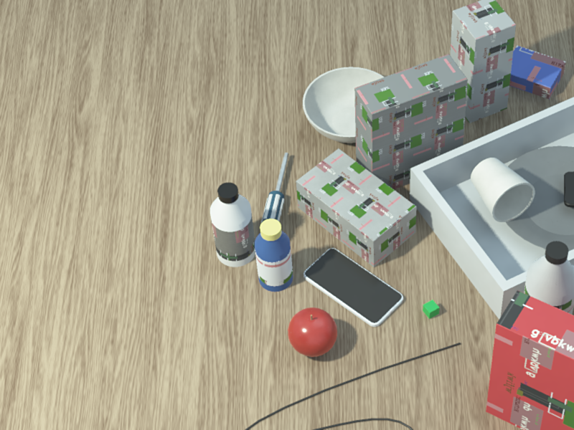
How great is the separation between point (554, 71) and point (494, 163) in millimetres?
275

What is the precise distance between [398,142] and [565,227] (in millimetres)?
284

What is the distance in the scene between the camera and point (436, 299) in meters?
2.02

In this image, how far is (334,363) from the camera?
1.97 metres

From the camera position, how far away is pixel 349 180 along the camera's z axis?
2088mm

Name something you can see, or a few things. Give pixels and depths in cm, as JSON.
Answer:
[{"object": "box", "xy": [356, 207], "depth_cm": 205.4}, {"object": "screwdriver", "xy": [275, 196], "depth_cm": 212.8}]

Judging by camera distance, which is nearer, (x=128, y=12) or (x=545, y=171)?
(x=545, y=171)

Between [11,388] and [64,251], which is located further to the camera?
[64,251]

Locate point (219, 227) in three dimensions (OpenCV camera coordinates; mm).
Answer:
(-99, 18, 2012)

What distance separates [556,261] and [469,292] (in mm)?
235

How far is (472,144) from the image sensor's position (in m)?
2.11

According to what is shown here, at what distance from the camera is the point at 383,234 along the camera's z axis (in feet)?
6.64

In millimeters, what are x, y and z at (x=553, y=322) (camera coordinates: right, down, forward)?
(335, 135, 1727)

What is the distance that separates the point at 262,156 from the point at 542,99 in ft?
1.55

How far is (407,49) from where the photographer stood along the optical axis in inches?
92.34

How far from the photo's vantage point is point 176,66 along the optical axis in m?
2.35

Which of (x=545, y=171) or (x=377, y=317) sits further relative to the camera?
(x=545, y=171)

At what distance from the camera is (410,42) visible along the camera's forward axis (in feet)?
7.72
